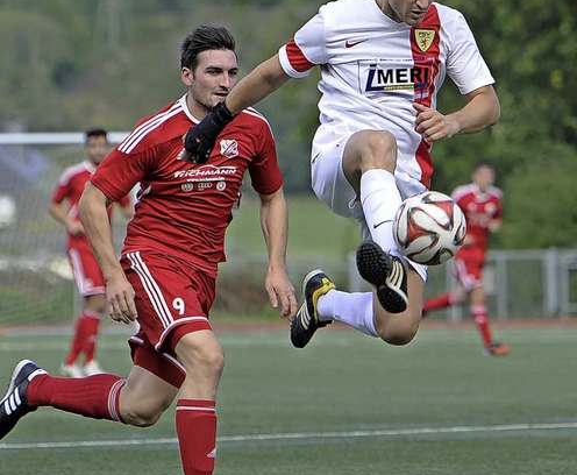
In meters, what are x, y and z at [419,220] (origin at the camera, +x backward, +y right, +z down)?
(-13.64, 0.56, -0.07)

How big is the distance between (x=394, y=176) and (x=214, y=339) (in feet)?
6.25

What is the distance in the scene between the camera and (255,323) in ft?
180

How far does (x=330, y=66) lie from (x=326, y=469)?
300 centimetres

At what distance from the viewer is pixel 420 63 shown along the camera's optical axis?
14.7m

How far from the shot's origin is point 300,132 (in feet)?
251

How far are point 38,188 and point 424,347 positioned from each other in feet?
37.0

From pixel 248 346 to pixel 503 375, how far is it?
11.7 metres

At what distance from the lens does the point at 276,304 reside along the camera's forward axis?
14070 millimetres

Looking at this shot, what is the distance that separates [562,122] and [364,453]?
5194 cm

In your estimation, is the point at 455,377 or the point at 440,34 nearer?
the point at 440,34

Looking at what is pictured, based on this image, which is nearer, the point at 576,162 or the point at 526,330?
the point at 526,330

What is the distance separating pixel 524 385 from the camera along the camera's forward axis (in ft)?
90.8

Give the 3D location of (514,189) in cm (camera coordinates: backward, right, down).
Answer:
(-6180, 443, -94)

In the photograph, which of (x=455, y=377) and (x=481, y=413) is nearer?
(x=481, y=413)

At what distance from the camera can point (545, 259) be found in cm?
5427

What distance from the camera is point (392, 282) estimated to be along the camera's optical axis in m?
13.5

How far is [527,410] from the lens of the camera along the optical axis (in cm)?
2338

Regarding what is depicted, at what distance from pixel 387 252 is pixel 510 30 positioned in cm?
5316

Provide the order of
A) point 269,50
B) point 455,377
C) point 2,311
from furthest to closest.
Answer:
1. point 269,50
2. point 2,311
3. point 455,377

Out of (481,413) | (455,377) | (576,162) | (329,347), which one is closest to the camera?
(481,413)

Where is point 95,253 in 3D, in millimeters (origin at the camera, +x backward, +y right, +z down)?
(-13549, -825, 67)

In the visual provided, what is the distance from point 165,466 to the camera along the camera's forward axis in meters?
17.6
